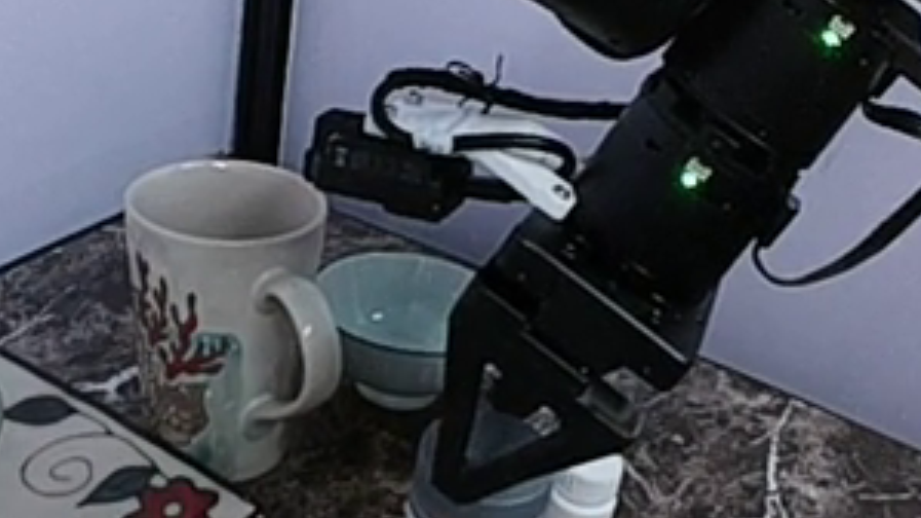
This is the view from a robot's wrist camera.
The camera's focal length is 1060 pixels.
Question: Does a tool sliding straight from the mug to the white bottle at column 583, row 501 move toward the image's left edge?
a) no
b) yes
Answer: a

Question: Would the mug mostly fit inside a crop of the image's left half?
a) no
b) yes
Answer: b

